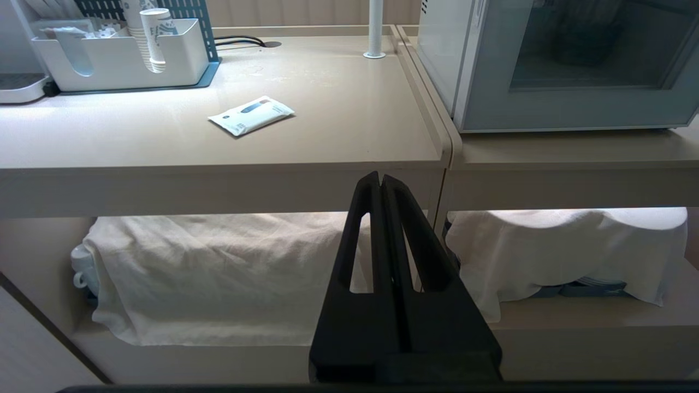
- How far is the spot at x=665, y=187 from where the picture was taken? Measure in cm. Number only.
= 56.9
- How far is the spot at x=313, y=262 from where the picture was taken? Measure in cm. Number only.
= 82.4
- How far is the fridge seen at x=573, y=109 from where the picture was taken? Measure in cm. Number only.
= 55.2
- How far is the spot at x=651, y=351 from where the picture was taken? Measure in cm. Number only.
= 94.7
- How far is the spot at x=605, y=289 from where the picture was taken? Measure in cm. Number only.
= 90.9
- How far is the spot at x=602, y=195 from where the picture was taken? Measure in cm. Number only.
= 57.9
